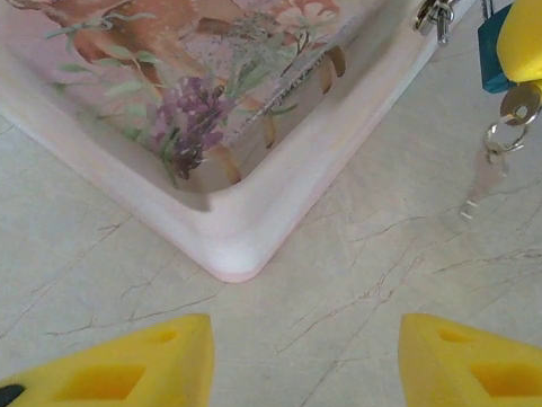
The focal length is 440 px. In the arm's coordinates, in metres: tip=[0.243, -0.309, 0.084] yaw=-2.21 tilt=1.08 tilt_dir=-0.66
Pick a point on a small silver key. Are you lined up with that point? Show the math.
Small silver key: pixel (521, 105)
Going straight down, the gripper lands at: (298, 392)
Gap right in the image ≈ 0.066 m
Gap up in the image ≈ 0.068 m
Image right, in the arm's axes = (cos(yaw), sin(yaw)) = (cos(-2.21), sin(-2.21)) = (-0.597, -0.803)
Image up, in the arm's axes = (-sin(yaw), cos(yaw)) = (0.803, -0.597)
Move = gap right × image right + gap up × image up = 0.066 × (-0.597, -0.803) + 0.068 × (0.803, -0.597) = (0.015, -0.094) m
Target = tip + move = (0.243, -0.309) + (0.015, -0.094) = (0.258, -0.403) m
Length of the move = √(0.015² + (-0.094)²) = 0.095 m
Lined up (within 0.02 m)? 0.095 ≥ 0.02, so no
